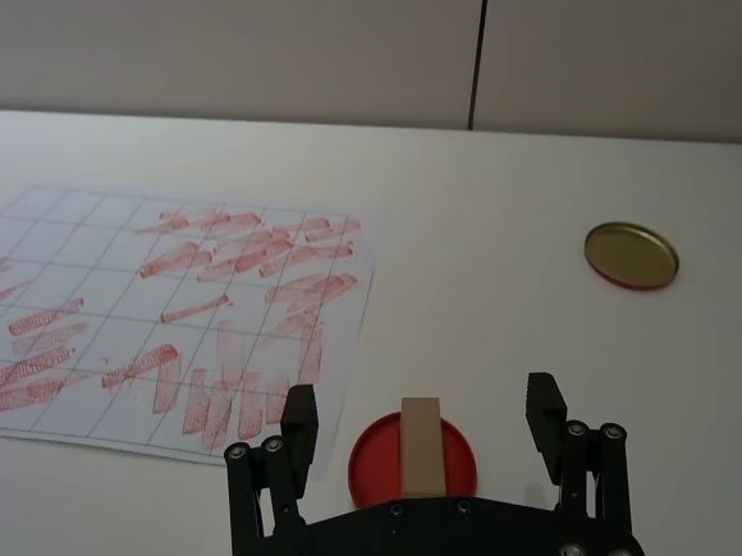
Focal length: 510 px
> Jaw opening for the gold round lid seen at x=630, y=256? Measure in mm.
About 66 mm across.
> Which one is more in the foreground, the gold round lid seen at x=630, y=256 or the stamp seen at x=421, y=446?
The stamp is the nearer one.
